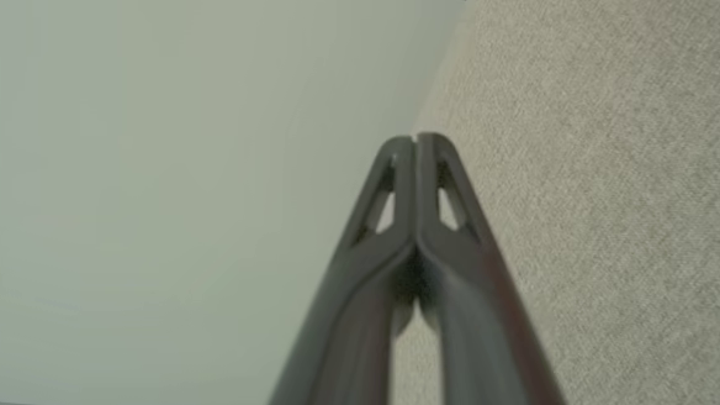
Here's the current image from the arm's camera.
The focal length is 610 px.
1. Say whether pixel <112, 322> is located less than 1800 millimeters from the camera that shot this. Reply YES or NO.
YES.
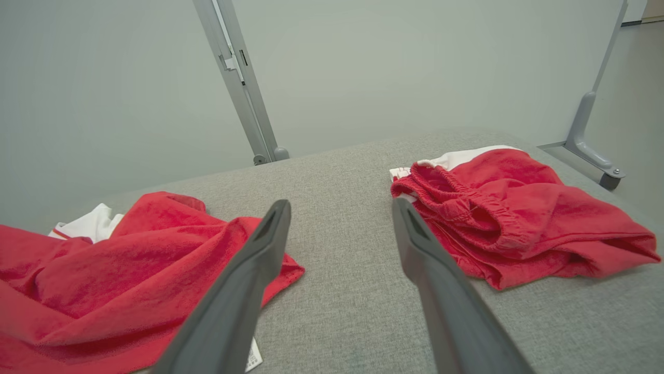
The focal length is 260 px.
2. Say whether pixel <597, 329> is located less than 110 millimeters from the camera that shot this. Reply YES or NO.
NO.
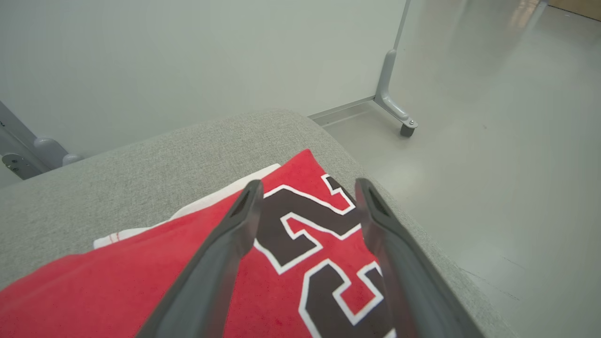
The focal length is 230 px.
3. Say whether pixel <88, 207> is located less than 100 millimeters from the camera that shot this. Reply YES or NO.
NO.
